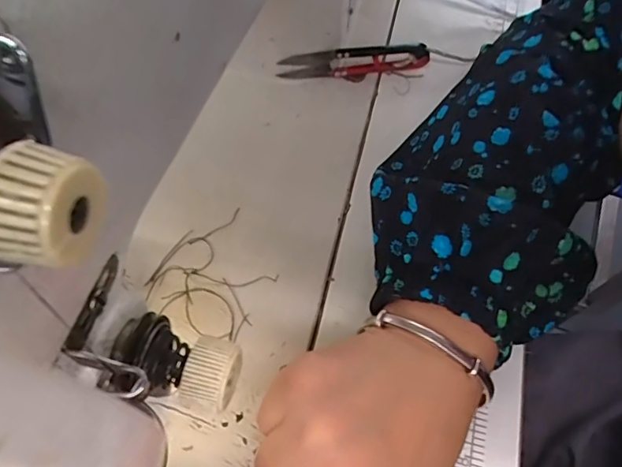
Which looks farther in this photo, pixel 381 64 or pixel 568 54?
pixel 381 64

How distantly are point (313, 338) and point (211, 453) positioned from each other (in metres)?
0.077

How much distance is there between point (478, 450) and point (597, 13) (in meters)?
0.235

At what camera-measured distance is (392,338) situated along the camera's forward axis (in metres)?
0.216

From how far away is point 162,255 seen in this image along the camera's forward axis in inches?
11.42

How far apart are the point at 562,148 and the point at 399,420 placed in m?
0.156

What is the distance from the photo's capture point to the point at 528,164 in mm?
244

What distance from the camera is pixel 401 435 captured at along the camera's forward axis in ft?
0.607

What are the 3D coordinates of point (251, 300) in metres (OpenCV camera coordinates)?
(-0.033, 0.037, 0.279)

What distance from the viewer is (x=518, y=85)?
0.258 meters

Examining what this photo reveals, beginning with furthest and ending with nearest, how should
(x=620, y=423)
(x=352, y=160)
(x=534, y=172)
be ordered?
(x=620, y=423)
(x=352, y=160)
(x=534, y=172)

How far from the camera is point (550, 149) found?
24.5cm

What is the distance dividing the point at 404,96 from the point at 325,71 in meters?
0.060

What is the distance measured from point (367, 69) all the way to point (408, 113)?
1.67 inches

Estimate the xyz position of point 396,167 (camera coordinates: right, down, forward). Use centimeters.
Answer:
(5.2, -4.0, 30.2)

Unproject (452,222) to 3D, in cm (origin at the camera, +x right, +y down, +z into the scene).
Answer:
(6.4, -0.5, 22.4)

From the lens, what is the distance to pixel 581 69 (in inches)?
10.23

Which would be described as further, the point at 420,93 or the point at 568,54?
the point at 420,93

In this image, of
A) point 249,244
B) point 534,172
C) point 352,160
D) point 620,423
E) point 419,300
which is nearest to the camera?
point 419,300

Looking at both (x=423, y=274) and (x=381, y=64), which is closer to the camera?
(x=423, y=274)

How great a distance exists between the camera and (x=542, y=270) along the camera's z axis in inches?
9.02

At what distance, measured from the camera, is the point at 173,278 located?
284 mm

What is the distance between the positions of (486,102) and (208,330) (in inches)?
7.60
